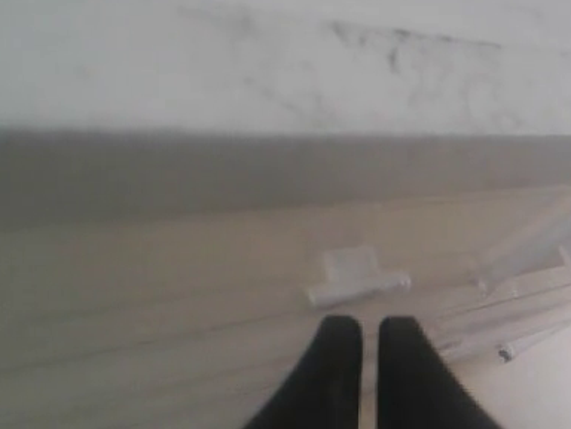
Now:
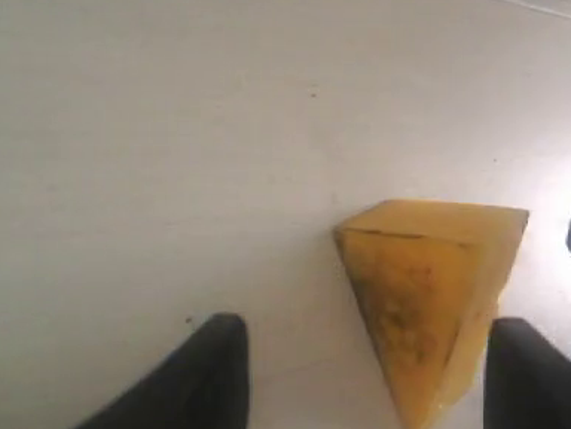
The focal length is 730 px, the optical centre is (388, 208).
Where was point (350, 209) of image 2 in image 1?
out of view
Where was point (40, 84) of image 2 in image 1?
out of view
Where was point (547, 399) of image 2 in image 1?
on the gripper
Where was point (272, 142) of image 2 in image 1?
out of view
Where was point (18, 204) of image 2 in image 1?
out of view
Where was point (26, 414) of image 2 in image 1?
out of view
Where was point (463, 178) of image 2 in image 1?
out of view
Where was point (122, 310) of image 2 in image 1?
out of view
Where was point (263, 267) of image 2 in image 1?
out of view
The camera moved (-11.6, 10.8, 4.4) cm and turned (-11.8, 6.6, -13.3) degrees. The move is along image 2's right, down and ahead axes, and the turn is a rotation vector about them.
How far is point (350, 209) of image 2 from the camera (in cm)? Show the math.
Match in image 1: out of view, so can't triangulate
Depth by eye: about 24.2 cm
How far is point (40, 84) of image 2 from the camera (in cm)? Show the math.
Match in image 1: out of view, so can't triangulate
Depth by eye: about 17.9 cm
